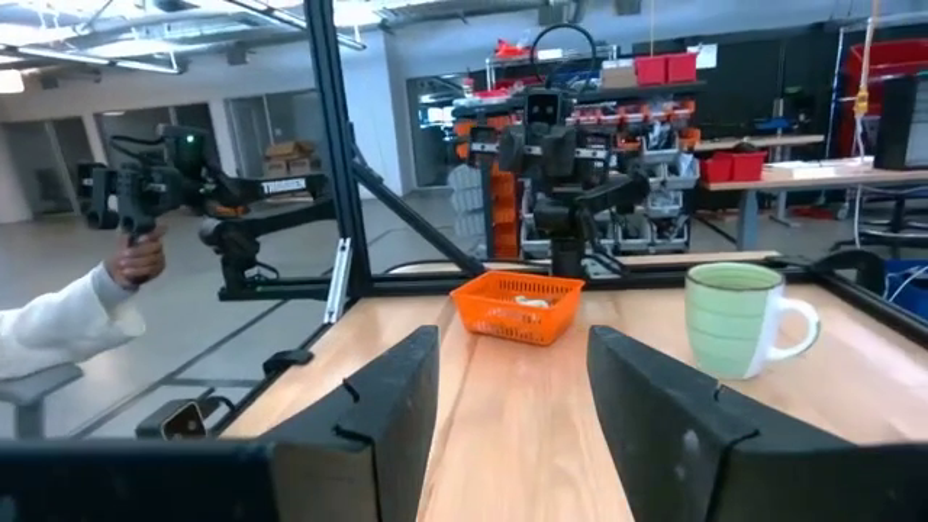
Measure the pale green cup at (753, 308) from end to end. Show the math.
Real size: about 11.3 cm
Opposite edges: (753, 266), (753, 376)
Size in the image = 376 - 266 = 110 px
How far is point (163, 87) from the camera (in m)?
4.88
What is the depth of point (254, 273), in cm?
87.8
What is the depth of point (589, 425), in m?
0.42
